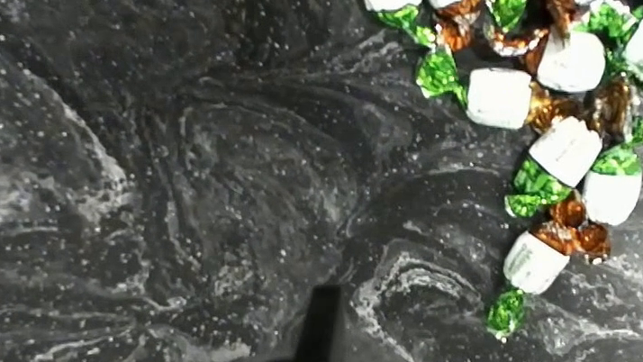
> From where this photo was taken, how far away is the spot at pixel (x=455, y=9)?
It's roughly 22.3 centimeters from the lens.
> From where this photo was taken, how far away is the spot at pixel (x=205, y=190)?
It's roughly 26.6 centimeters from the lens.
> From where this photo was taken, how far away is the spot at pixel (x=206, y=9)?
It's roughly 24.4 centimeters from the lens.
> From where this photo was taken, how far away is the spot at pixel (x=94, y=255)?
It's roughly 28.0 centimeters from the lens.
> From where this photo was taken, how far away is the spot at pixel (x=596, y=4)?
It's roughly 21.6 centimeters from the lens.
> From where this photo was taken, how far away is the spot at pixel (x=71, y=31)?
It's roughly 25.3 centimeters from the lens.
